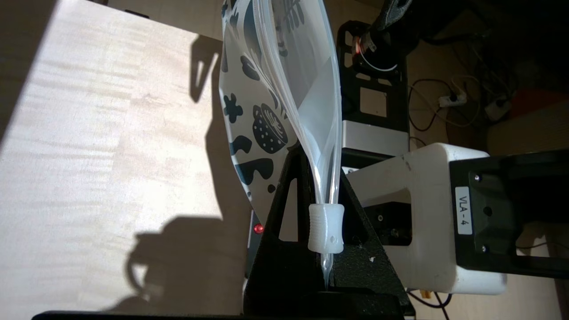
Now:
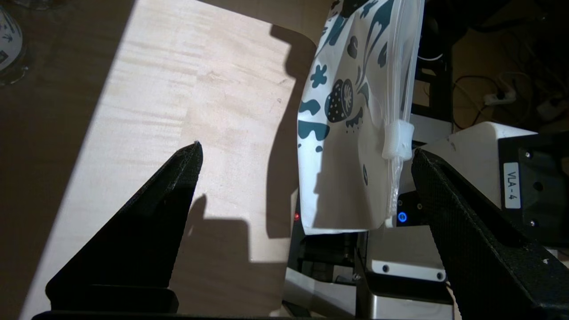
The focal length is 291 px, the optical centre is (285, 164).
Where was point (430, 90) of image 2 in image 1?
[387, 100]
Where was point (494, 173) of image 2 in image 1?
[447, 197]
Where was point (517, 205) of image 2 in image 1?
[469, 231]
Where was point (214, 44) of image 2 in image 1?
[150, 63]
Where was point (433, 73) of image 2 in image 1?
[389, 83]
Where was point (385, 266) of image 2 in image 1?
hidden
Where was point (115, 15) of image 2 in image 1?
[25, 30]
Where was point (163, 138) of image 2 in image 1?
[91, 173]
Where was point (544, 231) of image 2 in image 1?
[496, 257]
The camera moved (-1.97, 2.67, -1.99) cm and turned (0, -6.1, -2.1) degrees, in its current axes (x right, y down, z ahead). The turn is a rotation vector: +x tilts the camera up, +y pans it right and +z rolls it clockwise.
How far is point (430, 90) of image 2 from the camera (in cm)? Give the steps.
Same point in image 1: (387, 100)
Lens distortion: small
Without the rotation = (387, 100) rotated by (0, 6.1, 2.1) degrees = (426, 102)
Shift in y = 102 - 90 = 12 px
Pixels from centre = 102 - 164 = -62 px
Depth = (focal length * move down - pixels from centre * move ahead) / shift = (291 * 2.67 - (-62) * (-1.99)) / 12 = (776.97 - 123.38) / 12 = 653.59 / 12 = 54.5 cm
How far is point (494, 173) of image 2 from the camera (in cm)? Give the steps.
Same point in image 1: (447, 197)
Lens distortion: small
Without the rotation = (447, 197) rotated by (0, 6.1, 2.1) degrees = (489, 206)
Shift in y = 206 - 173 = 33 px
Pixels from centre = 206 - 164 = 42 px
Depth = (focal length * move down - pixels from centre * move ahead) / shift = (291 * 2.67 - 42 * (-1.99)) / 33 = (776.97 - (-83.58)) / 33 = 860.55 / 33 = 26.1 cm
